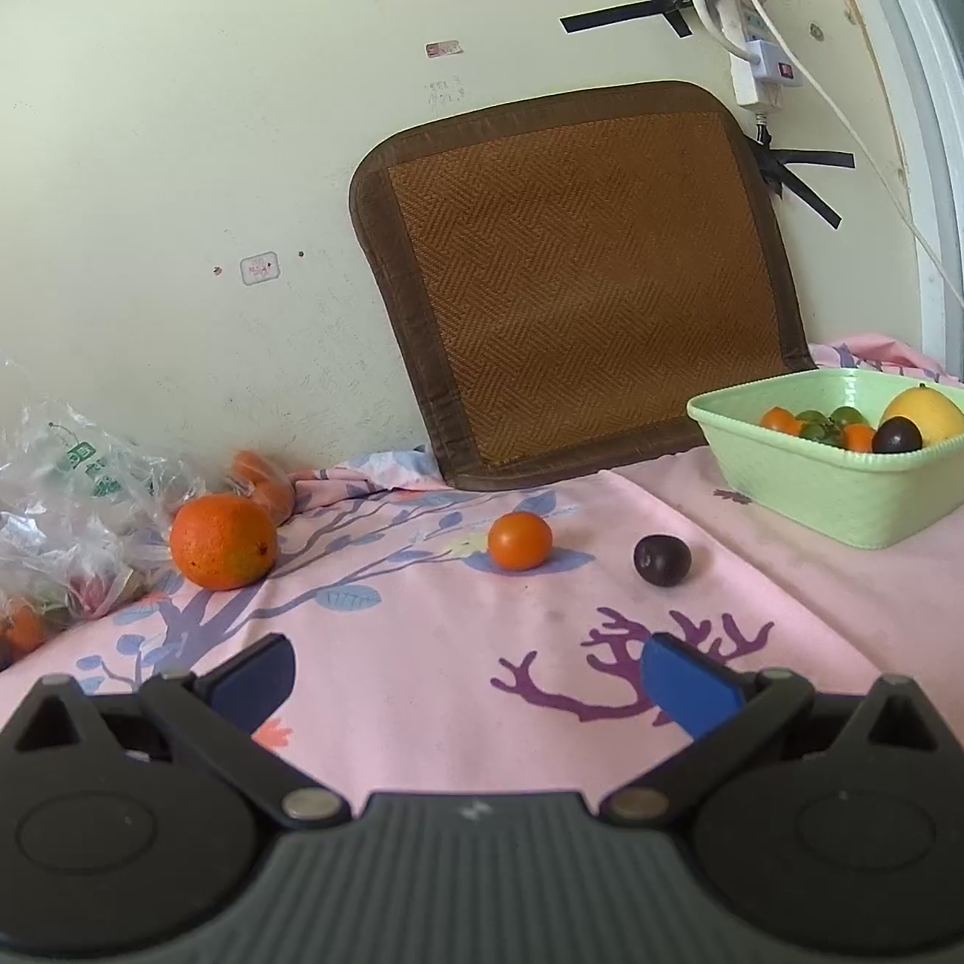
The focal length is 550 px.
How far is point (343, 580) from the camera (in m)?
0.313
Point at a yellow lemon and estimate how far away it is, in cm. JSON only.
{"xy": [925, 414], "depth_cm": 22.3}
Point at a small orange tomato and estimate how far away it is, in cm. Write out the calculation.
Pixel: (519, 540)
Opposite edges: (487, 540), (552, 540)
Size in the image = 552 - 487 = 65 px
Real size ≈ 3.3 cm
Depth = focal length · real size / size in the image = 550 · 3.3 / 65 = 27.9 cm
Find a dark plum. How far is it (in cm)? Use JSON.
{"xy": [661, 560], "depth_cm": 23.2}
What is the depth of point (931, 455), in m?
0.178
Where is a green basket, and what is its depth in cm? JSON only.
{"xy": [824, 483], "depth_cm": 22.0}
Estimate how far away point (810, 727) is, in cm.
7.5
